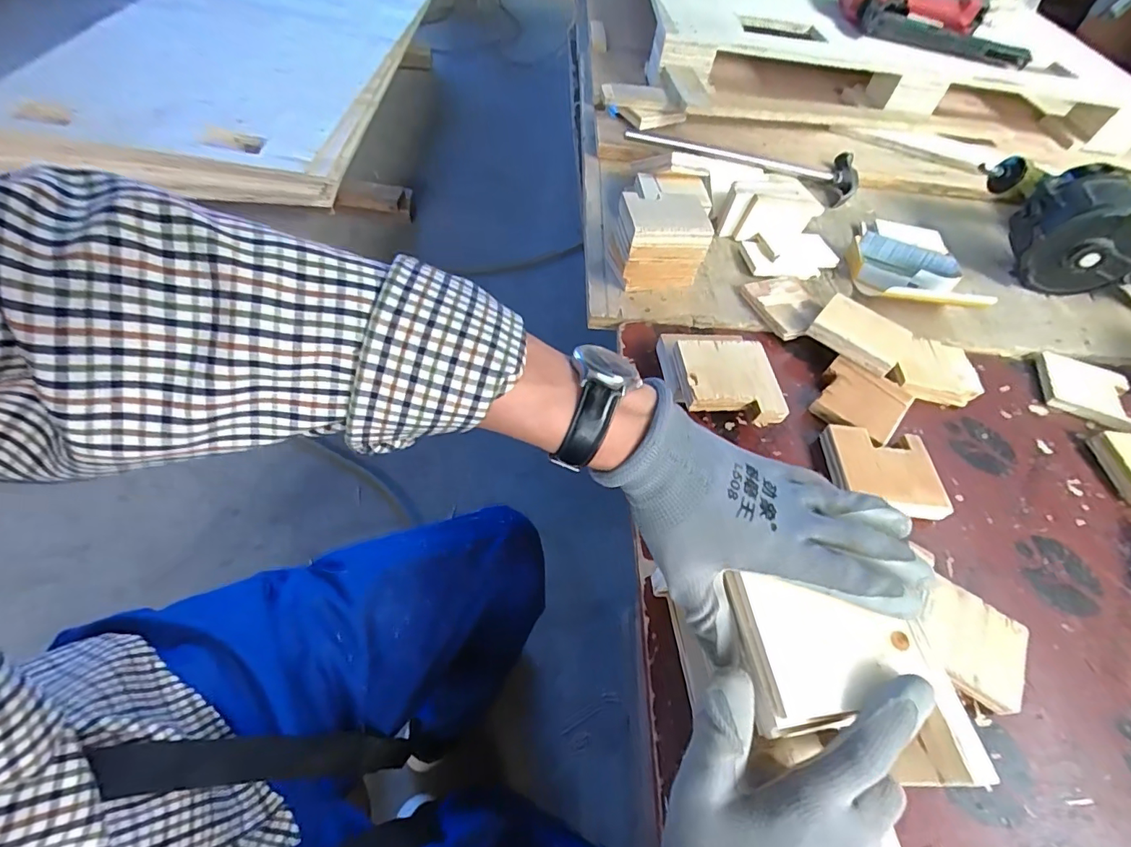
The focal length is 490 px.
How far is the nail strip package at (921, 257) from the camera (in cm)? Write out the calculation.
Edge pixels: (851, 280), (996, 297)
Actual size: about 18.9 cm
Size in pixels = sqrt((996 - 851)^2 + (297 - 280)^2) = 146 px
Depth = focal length * actual size / size in pixels = 490 * 18.9 / 146 = 63.4 cm
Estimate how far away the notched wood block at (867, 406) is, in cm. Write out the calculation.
Edge pixels: (822, 375), (905, 414)
Actual size: about 9.5 cm
Size in pixels = sqrt((905 - 822)^2 + (414 - 375)^2) = 92 px
Depth = focal length * actual size / size in pixels = 490 * 9.5 / 92 = 50.6 cm
